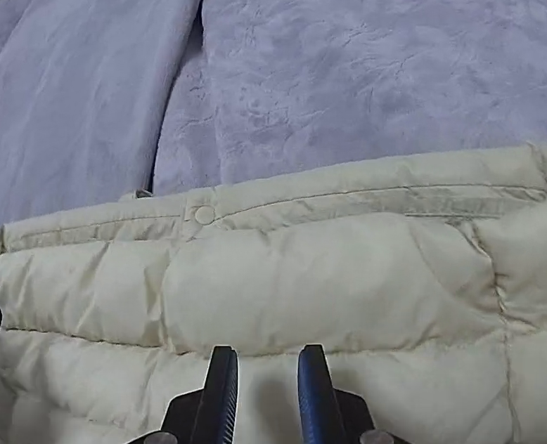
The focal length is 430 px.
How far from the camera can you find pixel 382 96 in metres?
0.26

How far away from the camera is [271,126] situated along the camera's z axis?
29.6cm

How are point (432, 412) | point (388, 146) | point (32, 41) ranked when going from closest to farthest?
point (432, 412) < point (388, 146) < point (32, 41)

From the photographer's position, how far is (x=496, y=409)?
0.11 m

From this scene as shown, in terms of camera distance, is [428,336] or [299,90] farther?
[299,90]

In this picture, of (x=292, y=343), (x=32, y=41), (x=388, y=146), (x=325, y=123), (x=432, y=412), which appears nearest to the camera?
(x=432, y=412)

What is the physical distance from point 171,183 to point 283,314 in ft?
0.70

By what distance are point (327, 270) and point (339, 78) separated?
19.3cm

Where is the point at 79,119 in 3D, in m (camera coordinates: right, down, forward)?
(-0.205, -0.112, 0.417)

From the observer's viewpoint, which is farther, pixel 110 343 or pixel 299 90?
pixel 299 90

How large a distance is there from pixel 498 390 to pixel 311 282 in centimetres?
7.0

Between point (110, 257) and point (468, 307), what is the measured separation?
0.494 ft

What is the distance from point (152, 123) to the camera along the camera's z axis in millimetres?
358

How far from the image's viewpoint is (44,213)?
38.2 cm

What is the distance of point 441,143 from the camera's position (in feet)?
0.75

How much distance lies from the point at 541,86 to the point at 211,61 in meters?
0.27

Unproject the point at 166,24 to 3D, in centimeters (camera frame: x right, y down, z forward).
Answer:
(-11.2, -21.2, 41.5)

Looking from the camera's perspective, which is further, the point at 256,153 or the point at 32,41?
the point at 32,41

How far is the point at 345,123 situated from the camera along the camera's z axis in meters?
0.27

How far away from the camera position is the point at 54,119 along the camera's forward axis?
444 millimetres

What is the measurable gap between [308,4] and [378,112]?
0.16 m

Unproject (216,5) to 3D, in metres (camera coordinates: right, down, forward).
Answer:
(-0.057, -0.222, 0.400)

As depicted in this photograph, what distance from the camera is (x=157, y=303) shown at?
167 millimetres
